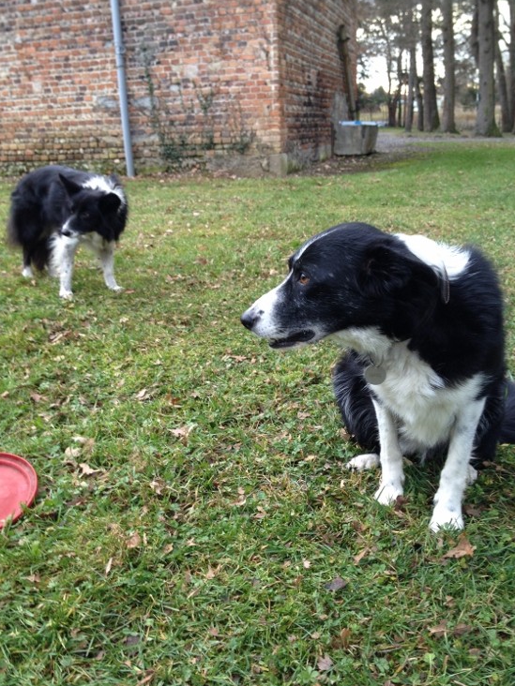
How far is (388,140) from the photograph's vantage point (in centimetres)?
2529

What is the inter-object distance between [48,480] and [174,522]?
717 mm

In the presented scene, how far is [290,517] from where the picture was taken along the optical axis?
236 cm

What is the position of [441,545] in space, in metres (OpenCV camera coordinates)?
(0.72, 0.79, 2.15)

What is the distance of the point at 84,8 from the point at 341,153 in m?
7.46

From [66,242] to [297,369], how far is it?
2.54 m

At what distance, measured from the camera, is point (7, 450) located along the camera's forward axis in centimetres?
286

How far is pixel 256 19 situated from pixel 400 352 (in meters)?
10.3

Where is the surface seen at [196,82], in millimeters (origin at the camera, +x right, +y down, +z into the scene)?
(-1231, -5267, 11022)

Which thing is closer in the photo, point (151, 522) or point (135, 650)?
point (135, 650)

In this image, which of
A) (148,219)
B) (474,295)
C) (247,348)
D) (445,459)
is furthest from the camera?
(148,219)

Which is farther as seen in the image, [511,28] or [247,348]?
[511,28]

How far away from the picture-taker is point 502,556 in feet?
6.94

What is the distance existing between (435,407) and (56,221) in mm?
4115

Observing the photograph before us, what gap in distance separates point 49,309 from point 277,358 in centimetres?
213

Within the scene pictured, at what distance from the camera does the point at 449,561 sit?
6.85 ft

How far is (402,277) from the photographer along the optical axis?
1.90m

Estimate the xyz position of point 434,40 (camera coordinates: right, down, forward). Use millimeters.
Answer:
(10096, -17238, 31292)

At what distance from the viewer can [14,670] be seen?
173 centimetres

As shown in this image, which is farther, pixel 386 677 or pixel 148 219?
pixel 148 219

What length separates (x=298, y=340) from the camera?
7.34 feet

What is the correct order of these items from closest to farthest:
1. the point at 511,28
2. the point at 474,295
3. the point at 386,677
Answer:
the point at 386,677 < the point at 474,295 < the point at 511,28

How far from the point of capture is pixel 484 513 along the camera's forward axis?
92.0 inches
